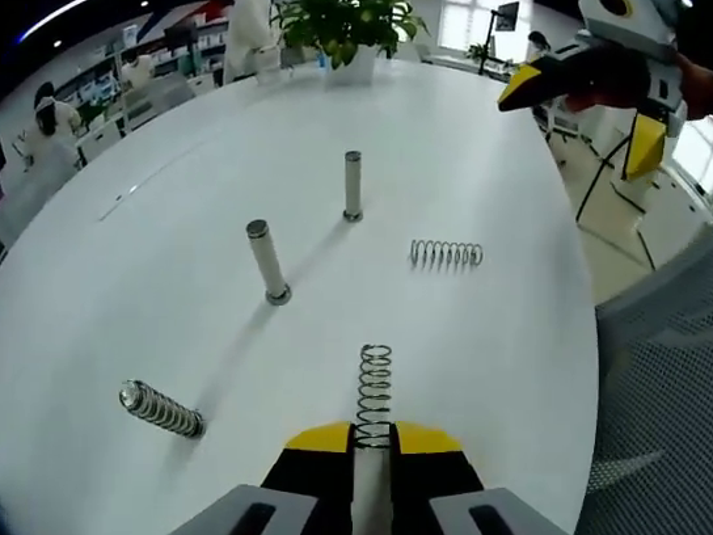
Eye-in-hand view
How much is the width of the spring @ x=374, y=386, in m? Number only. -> 0.018
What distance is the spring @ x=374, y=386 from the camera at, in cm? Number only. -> 14.2
